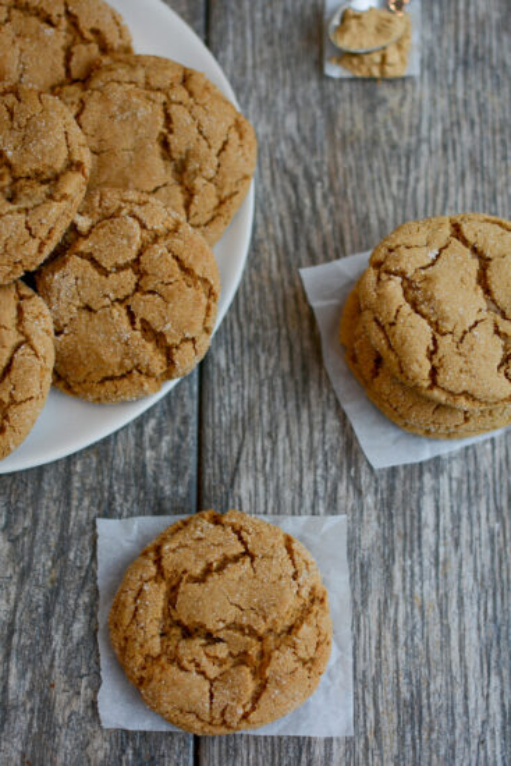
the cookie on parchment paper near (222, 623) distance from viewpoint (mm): 411
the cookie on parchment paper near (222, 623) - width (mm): 82
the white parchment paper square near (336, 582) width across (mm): 99
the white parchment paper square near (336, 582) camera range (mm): 440
